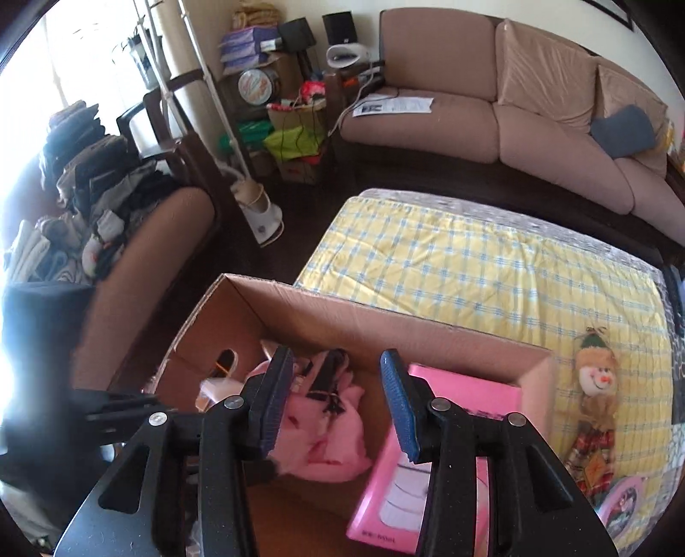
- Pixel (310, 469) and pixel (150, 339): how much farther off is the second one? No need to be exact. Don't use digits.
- three hundred ninety-seven millimetres
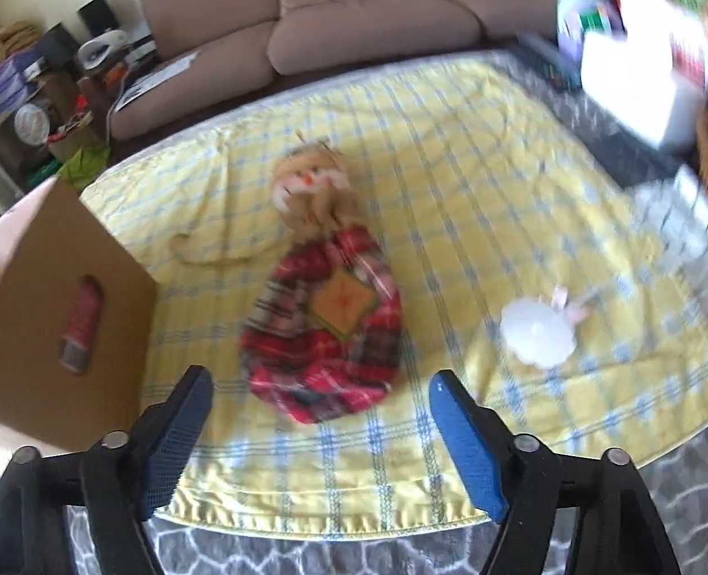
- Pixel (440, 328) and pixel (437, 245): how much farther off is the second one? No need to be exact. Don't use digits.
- forty millimetres
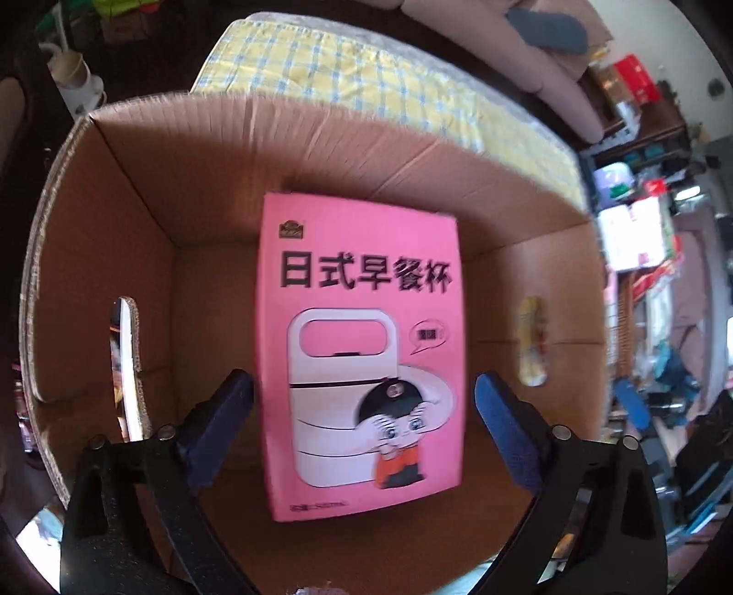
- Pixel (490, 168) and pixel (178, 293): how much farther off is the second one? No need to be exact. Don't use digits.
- sixty-three millimetres
